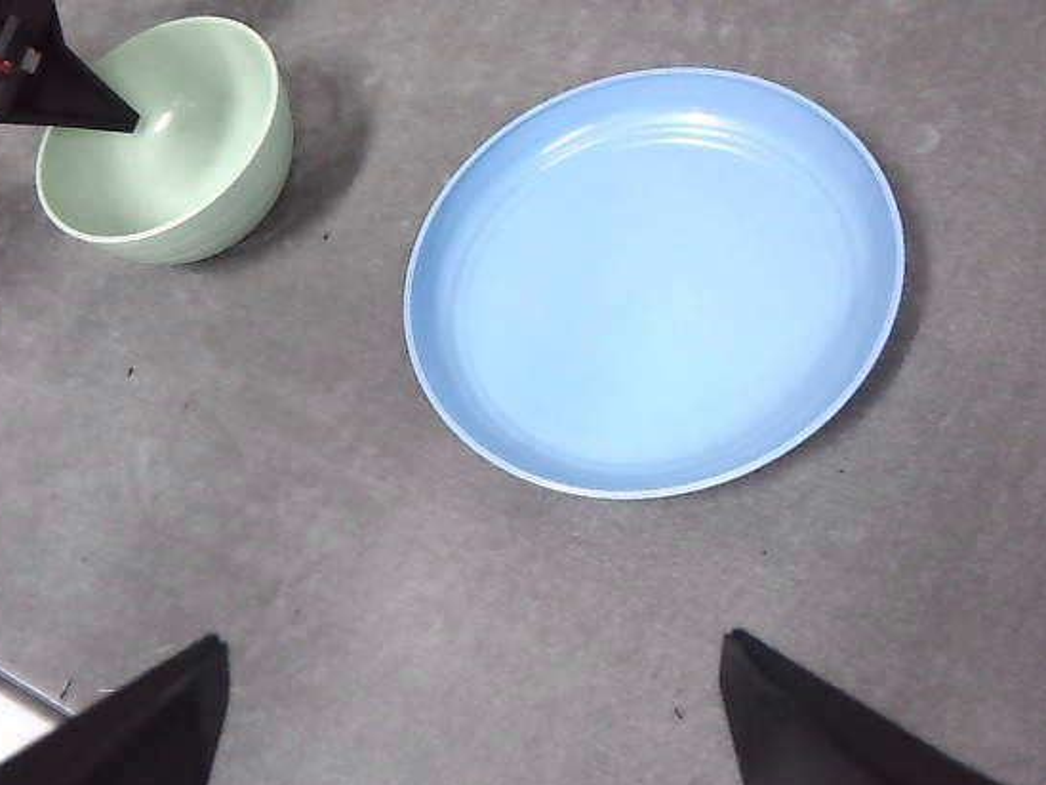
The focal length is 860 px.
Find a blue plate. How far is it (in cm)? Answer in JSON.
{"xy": [652, 290], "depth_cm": 37.3}
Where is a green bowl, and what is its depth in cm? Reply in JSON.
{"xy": [168, 191], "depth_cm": 46.8}
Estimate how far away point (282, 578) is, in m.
0.376
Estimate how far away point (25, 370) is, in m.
0.463
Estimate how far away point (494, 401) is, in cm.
37.0
